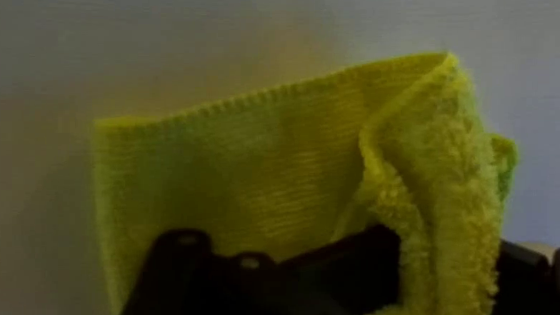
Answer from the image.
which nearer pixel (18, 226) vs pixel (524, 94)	Pixel (18, 226)
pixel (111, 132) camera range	13 cm
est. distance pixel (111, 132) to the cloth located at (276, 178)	4 cm
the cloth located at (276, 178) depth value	14 cm
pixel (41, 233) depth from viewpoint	13 cm
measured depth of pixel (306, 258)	12 cm
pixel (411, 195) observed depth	14 cm
